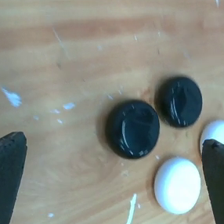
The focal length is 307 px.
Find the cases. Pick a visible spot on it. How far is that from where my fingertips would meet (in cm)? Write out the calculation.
Where the fingertips would meet: pixel (111, 143), depth ≈ 14.9 cm
Cases: pixel (132, 128), depth ≈ 23.5 cm
Ahead = object depth - fingertip depth = 23.5 - 14.9 = 8.6 cm
Right of the fingertips ≈ 1.6 cm
Down from the fingertips ≈ -0.1 cm
Total distance = sqrt(ahead^2 + right^2 + down^2) = sqrt(8.6^2 + 1.6^2 + (-0.1)^2) = 8.7 cm
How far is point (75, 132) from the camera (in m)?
0.229
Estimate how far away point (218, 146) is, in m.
0.128
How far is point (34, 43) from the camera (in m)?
0.212
